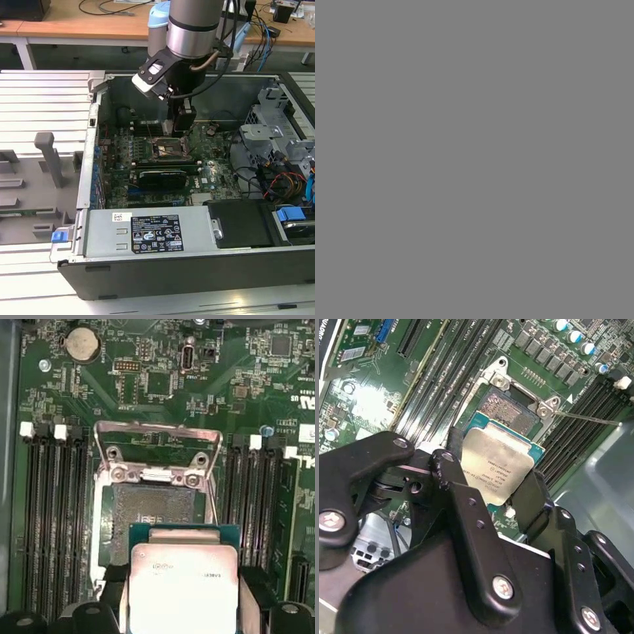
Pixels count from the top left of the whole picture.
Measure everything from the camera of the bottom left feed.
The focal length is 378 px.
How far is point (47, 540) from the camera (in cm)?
24.5
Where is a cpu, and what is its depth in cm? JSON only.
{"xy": [184, 593], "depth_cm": 14.2}
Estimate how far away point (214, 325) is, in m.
0.24
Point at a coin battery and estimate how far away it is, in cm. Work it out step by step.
Location: (82, 343)
Endpoints: (70, 356), (93, 332)
Span in pixels = sqrt((93 - 70)^2 + (356 - 332)^2) = 33 px
True span: about 2.1 cm
Depth = focal length * true span / span in pixels = 378 * 2.1 / 33 = 24.1 cm
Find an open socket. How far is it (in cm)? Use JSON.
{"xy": [149, 513], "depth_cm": 24.0}
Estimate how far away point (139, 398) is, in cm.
24.1
